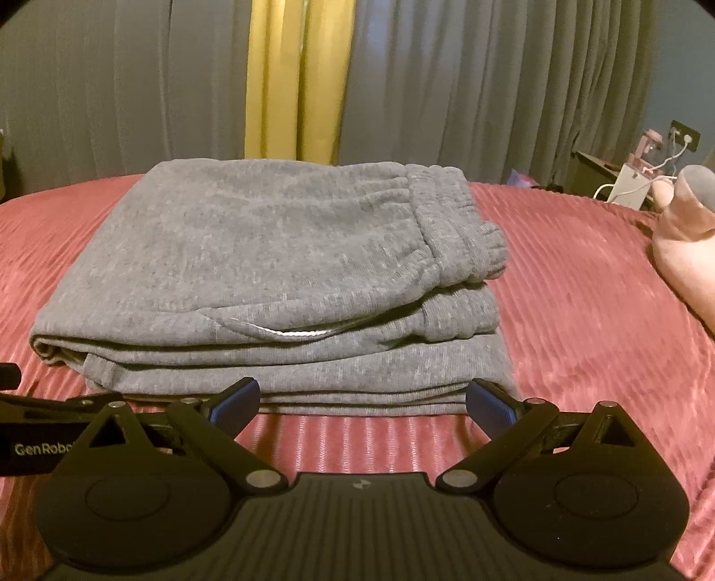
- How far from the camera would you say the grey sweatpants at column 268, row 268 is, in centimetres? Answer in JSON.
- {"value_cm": 21.1}
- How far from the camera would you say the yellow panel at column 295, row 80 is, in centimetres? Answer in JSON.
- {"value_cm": 91.1}
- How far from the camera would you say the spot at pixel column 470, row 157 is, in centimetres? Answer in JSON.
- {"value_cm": 112.6}
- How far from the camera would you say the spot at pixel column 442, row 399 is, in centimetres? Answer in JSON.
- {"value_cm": 18.3}
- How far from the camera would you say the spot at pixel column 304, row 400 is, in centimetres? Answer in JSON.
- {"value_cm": 17.3}
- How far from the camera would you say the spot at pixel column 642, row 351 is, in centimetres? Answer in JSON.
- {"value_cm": 25.0}
